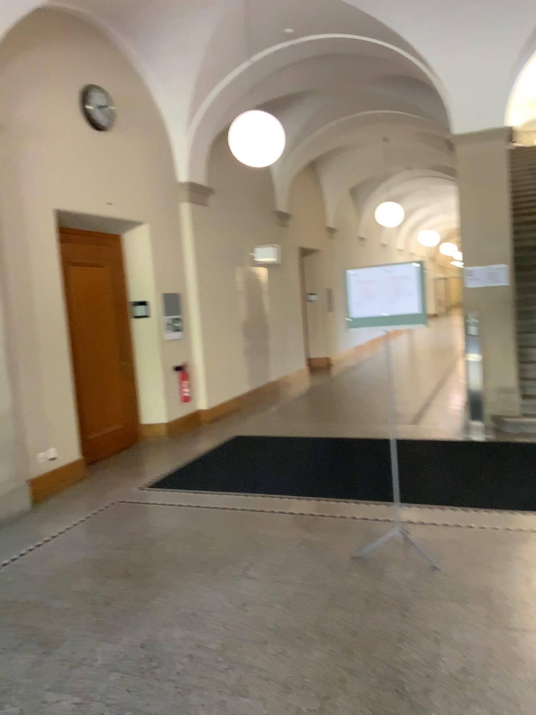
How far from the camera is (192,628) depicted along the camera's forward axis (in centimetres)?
302

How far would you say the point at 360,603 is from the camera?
3.14 meters

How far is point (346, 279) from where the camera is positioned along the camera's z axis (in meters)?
3.67

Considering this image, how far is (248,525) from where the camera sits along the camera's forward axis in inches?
171

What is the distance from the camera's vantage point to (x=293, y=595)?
10.8ft

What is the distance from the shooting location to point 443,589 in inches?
127

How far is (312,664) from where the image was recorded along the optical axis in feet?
8.75

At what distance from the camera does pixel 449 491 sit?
4672mm

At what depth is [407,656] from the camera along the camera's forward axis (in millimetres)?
2674

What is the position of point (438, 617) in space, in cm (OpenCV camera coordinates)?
(85, 132, 296)

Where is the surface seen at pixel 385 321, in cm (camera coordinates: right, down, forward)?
(73, -17, 368)

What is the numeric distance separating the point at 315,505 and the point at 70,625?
2.06m

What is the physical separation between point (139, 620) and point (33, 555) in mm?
1299

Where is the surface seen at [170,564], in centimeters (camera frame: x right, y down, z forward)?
(-61, 135, 377)

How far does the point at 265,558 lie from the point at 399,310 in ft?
5.76
